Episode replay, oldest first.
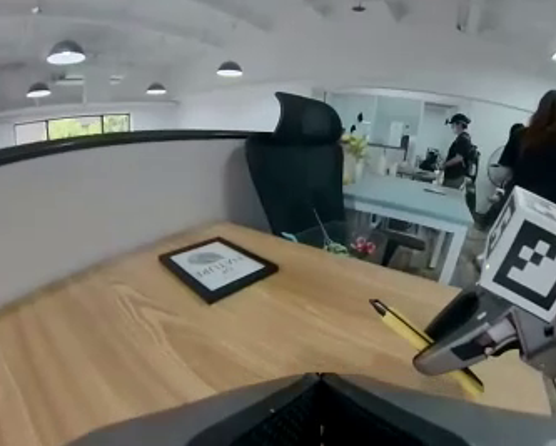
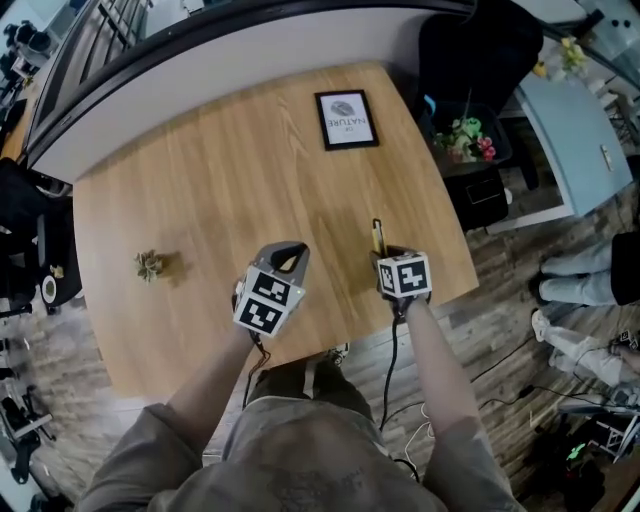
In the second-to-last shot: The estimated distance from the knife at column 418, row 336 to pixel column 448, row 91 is 535 centimeters.
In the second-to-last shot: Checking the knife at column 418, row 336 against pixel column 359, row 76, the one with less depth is the knife at column 418, row 336.
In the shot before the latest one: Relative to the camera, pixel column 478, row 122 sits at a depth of 368 centimeters.
